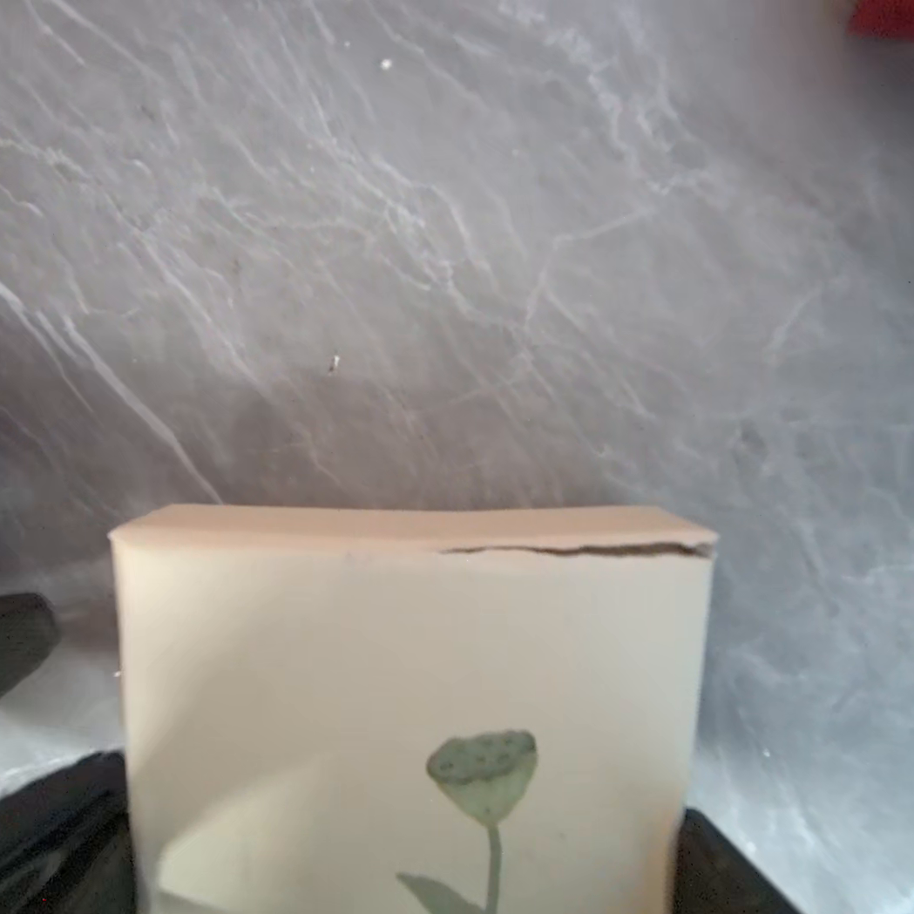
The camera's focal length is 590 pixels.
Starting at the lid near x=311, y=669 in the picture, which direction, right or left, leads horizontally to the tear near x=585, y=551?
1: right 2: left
1
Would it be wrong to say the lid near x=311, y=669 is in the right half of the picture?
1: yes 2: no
1
